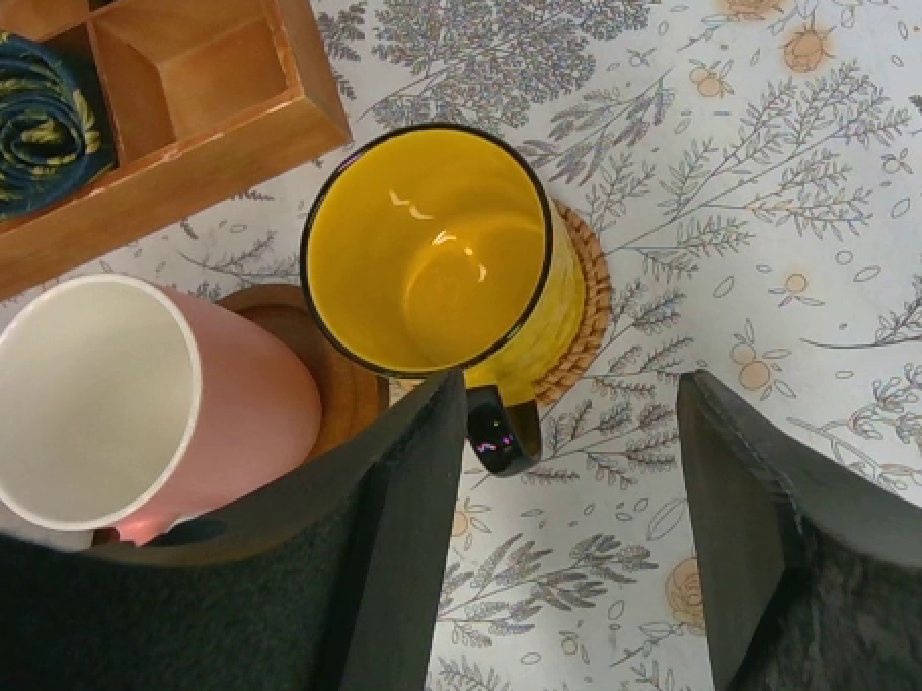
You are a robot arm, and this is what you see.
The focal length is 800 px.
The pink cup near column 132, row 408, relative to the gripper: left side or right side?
left
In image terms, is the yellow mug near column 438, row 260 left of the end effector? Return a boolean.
true
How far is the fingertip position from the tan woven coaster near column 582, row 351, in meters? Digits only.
0.185
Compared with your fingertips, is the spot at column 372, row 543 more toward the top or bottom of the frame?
bottom
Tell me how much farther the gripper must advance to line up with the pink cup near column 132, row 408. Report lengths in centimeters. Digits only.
8.2
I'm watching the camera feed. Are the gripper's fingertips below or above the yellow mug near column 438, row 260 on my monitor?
below
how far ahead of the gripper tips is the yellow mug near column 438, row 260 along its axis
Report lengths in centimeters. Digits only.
15.0
